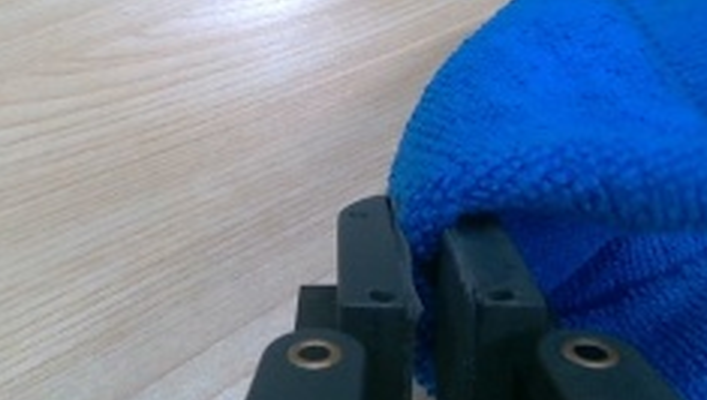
extra camera distance the point at x=179, y=275 compared to the point at x=401, y=332 (inches): 3
closest to lens, the point at x=91, y=97 or the point at x=344, y=13: point at x=91, y=97
